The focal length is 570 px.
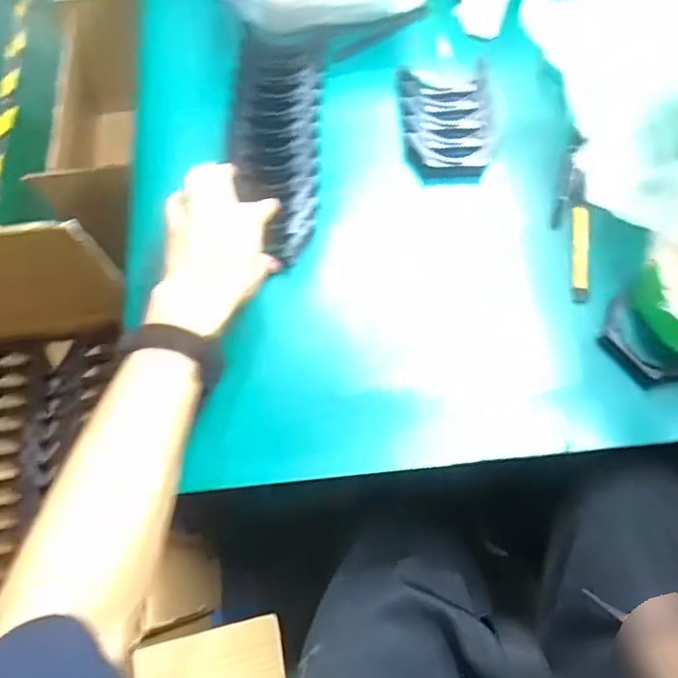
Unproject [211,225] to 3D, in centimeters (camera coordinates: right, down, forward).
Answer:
(-10.4, -9.3, 46.8)

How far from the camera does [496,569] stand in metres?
0.565

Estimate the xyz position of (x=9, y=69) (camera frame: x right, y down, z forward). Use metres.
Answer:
(-0.907, -0.742, 1.573)

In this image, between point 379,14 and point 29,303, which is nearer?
point 379,14

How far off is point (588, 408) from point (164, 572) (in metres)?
0.467

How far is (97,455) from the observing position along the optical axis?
0.338 meters

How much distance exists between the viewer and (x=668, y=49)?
0.587 metres

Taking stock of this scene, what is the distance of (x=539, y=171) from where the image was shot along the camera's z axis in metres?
0.545

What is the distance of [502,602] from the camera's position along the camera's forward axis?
0.554 m

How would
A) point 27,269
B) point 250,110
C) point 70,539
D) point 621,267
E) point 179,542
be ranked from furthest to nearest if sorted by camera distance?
point 27,269
point 179,542
point 250,110
point 621,267
point 70,539

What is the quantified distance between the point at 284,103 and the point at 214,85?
3.78 inches

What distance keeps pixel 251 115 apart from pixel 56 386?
348mm

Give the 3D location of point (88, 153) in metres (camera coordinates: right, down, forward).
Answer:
(-0.507, -0.374, 1.152)

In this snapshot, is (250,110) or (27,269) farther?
(27,269)

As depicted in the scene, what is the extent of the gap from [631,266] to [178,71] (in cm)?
50.4

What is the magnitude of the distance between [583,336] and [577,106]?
0.360 metres

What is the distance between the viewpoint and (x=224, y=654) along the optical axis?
53.5cm

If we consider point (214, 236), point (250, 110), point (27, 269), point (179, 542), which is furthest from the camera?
point (27, 269)

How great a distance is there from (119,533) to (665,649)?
315 mm

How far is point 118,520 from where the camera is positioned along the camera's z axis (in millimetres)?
316

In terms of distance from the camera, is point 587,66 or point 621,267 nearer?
point 621,267

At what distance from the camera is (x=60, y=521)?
1.007 feet

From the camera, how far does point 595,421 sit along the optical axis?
1.680ft
